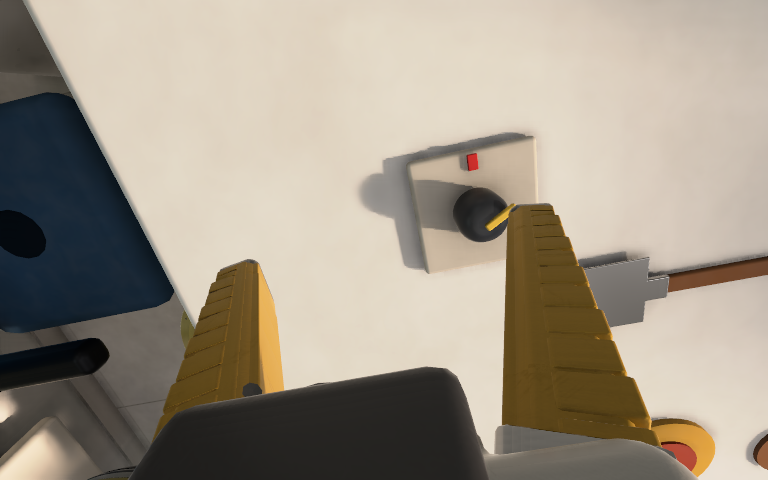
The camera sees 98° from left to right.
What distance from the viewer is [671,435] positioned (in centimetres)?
48.7

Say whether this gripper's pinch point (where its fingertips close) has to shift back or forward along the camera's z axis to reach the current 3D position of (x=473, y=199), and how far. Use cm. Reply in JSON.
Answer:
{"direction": "forward", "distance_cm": 15.4}

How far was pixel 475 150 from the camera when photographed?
0.331 m

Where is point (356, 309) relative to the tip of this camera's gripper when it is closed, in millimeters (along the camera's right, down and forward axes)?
(-34, 77, 245)

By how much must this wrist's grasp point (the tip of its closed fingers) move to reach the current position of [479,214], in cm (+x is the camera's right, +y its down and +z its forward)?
(9.0, -3.3, 15.1)

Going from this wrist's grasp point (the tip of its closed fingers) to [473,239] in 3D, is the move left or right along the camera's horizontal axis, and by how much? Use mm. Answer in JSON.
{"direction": "right", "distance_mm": 88}

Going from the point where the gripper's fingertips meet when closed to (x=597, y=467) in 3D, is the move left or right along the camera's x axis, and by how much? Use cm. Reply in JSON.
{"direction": "right", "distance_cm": 2.5}

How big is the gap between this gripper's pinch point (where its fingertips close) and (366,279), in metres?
0.233

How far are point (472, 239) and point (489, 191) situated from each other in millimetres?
50

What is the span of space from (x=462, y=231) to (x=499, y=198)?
4.7 centimetres

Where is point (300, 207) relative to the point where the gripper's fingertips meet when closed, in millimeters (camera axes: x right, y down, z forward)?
(-91, -44, 194)

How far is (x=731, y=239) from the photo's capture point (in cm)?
38.2

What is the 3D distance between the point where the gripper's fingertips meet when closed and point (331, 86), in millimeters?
220

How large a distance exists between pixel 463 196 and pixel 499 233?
0.051m

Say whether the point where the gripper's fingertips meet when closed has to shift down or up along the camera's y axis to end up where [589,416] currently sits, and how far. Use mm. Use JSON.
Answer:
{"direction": "down", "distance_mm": 22}

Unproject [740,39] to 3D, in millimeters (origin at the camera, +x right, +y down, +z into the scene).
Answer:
(324, -182, 306)

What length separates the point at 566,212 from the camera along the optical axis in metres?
0.368

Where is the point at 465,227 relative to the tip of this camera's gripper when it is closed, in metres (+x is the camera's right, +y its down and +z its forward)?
(0.079, -0.021, 0.159)

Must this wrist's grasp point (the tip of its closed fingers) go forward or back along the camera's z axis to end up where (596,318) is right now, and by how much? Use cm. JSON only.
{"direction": "back", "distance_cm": 9.1}

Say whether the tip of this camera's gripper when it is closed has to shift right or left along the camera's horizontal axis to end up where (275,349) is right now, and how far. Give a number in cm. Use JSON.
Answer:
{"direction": "left", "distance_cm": 4.2}
